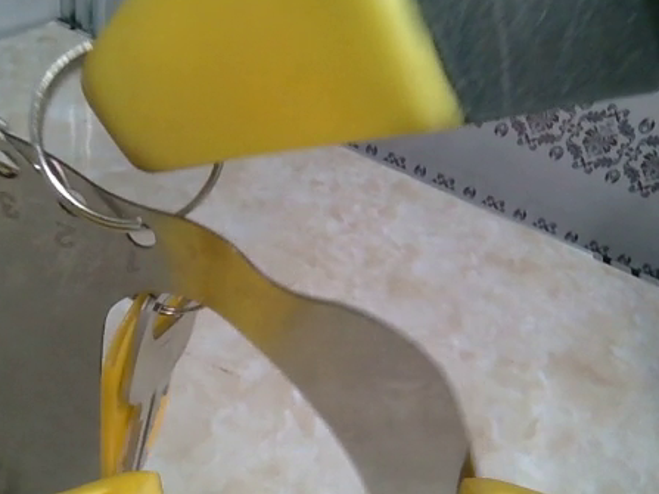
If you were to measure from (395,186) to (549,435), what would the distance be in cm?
27.0

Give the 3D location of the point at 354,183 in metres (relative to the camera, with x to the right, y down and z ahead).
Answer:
(0.022, -0.057, 0.537)

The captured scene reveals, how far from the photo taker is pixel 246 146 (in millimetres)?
66

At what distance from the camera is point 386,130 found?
0.203 feet

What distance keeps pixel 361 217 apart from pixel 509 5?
43.2 cm

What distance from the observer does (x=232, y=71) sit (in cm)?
6.2

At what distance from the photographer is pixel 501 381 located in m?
0.385

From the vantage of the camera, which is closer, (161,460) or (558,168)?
(161,460)

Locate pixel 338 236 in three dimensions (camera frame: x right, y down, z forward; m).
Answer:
(0.007, -0.008, 0.464)

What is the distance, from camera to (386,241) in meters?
0.478

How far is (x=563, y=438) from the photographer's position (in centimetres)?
36.0

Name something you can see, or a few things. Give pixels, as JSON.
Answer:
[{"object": "tiny key", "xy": [136, 384]}]

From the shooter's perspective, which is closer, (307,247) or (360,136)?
(360,136)

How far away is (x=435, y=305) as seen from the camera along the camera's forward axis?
430mm

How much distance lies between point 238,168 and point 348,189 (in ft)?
0.326

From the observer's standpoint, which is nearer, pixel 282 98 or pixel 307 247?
pixel 282 98

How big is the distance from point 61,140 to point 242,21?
460 millimetres

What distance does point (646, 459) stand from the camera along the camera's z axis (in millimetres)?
365
